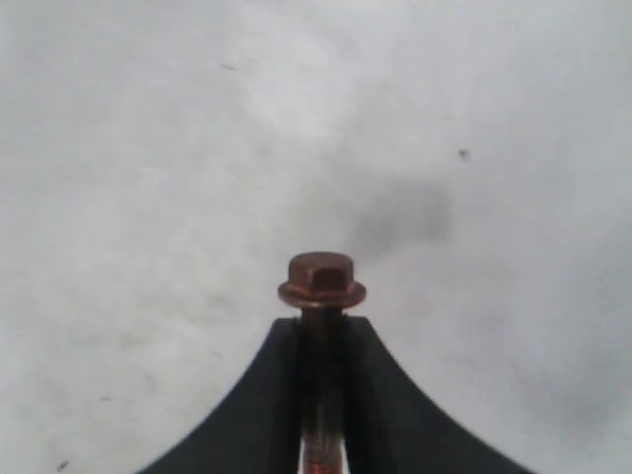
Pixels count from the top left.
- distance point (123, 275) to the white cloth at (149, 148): 6.1 cm.
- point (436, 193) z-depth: 25.8 cm.
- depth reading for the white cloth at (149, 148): 23.7 cm.
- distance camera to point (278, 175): 24.6 cm.
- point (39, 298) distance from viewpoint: 21.8 cm.
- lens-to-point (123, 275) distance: 22.6 cm.
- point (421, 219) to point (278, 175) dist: 7.8 cm.
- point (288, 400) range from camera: 8.0 cm.
